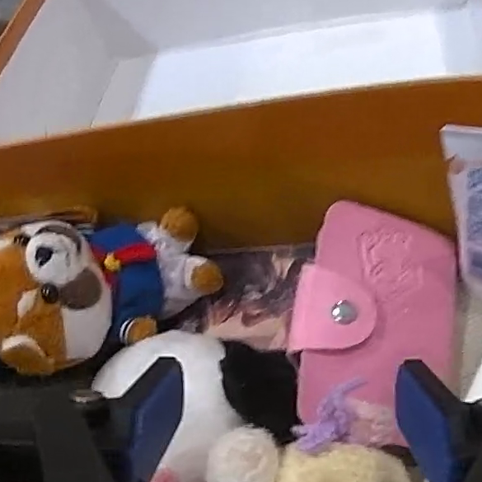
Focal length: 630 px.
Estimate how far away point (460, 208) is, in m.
0.258
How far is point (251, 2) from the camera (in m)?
0.443
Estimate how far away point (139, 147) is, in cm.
28.8
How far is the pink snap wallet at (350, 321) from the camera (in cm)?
29.0
